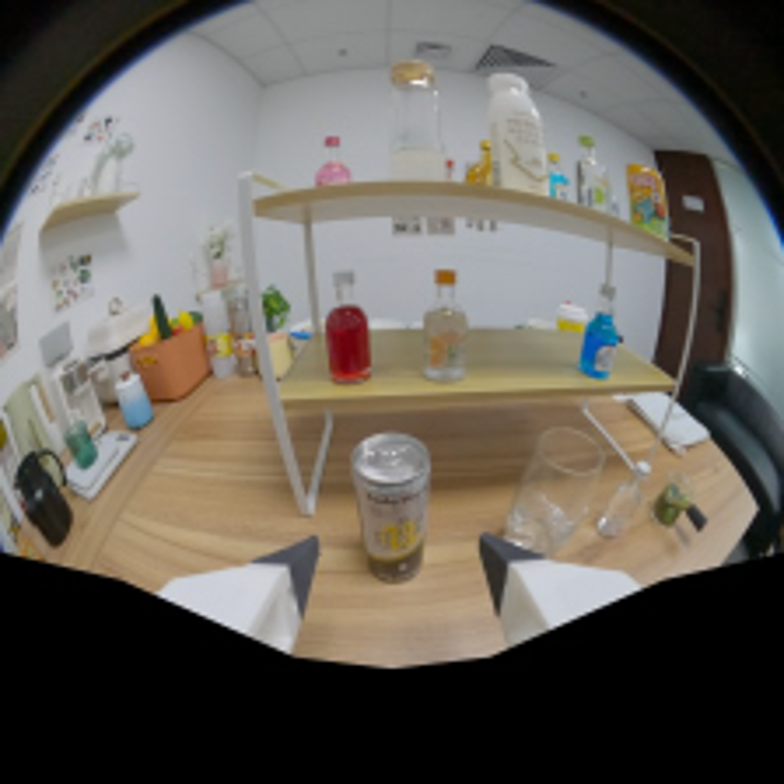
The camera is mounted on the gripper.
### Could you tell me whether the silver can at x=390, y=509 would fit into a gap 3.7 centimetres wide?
No.

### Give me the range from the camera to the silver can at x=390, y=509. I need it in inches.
7.7

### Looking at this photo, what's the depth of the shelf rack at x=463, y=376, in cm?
27.9

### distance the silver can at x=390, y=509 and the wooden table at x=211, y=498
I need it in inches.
11.5

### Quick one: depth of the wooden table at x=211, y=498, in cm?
34.5

